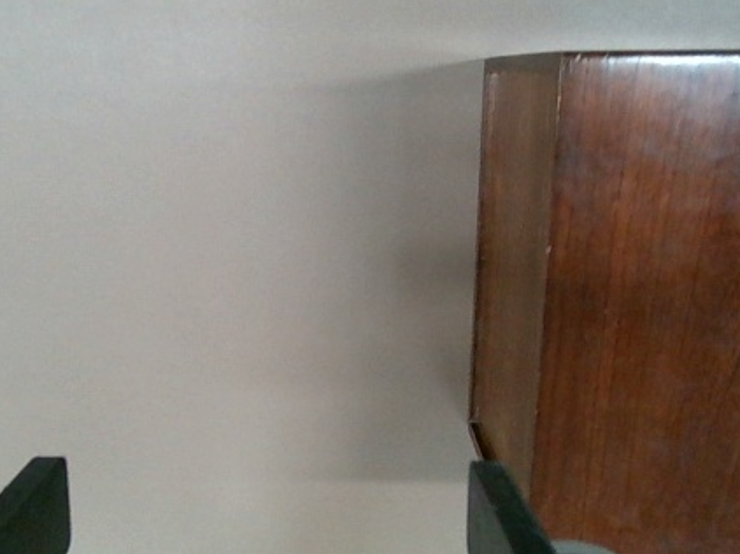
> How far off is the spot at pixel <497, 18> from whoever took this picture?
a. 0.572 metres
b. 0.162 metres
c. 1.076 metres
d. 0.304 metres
a. 0.572 metres
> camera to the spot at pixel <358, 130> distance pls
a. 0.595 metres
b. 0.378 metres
a. 0.595 metres
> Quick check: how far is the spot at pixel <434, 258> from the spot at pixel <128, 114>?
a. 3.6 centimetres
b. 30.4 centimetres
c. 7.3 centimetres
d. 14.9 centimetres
b. 30.4 centimetres
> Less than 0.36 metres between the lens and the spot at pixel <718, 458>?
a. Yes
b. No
b. No
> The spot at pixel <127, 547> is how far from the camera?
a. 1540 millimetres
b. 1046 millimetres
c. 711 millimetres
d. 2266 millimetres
c. 711 millimetres
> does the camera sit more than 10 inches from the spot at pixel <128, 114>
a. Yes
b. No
a. Yes
